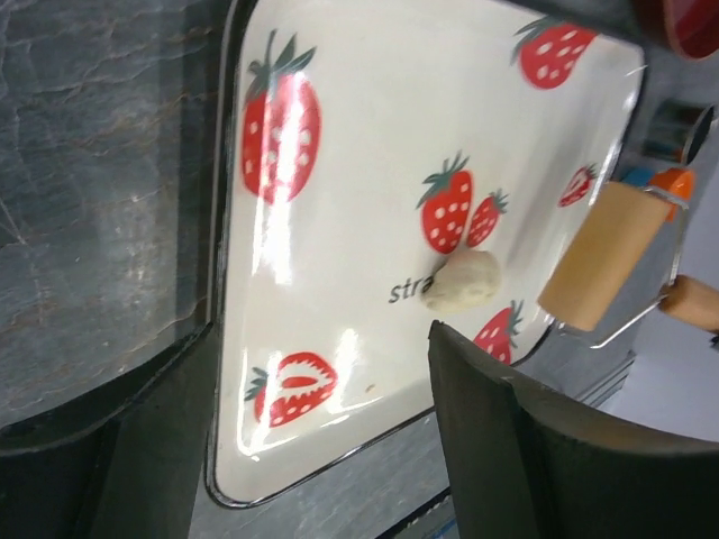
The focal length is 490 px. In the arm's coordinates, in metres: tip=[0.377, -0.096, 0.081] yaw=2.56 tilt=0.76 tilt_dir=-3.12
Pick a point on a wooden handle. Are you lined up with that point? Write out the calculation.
Wooden handle: at (694, 303)
Where the gripper would land if lowered vertically: (228, 262)
Offset right in the image ≈ 0.273 m
Offset up in the image ≈ -0.075 m
Image right, in the arm's axes = (cos(yaw), sin(yaw)) = (cos(2.56), sin(2.56)) = (-0.836, 0.549)
Image up, in the arm's axes = (-sin(yaw), cos(yaw)) = (-0.549, -0.836)
Move = offset right * image right + offset up * image up = 0.273 * (-0.836, 0.549) + (-0.075) * (-0.549, -0.836) = (-0.187, 0.213) m
Target = tip + move = (0.377, -0.096) + (-0.187, 0.213) = (0.190, 0.117) m
Distance to move = sqrt((-0.187)^2 + 0.213^2) = 0.283 m
Lined up (within 0.02 m)? 0.283 >= 0.02, so no
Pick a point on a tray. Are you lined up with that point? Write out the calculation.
Tray: at (429, 117)
Where the gripper would land if lowered vertically: (228, 262)
Offset right in the image ≈ 0.121 m
Offset up in the image ≈ 0.042 m
Image right, in the arm's axes = (cos(yaw), sin(yaw)) = (cos(2.56), sin(2.56)) = (-0.836, 0.549)
Image up, in the arm's axes = (-sin(yaw), cos(yaw)) = (-0.549, -0.836)
Move = offset right * image right + offset up * image up = 0.121 * (-0.836, 0.549) + 0.042 * (-0.549, -0.836) = (-0.124, 0.031) m
Target = tip + move = (0.377, -0.096) + (-0.124, 0.031) = (0.253, -0.065) m
Distance to move = sqrt((-0.124)^2 + 0.031^2) = 0.128 m
Lined up (within 0.02 m)? 0.128 >= 0.02, so no
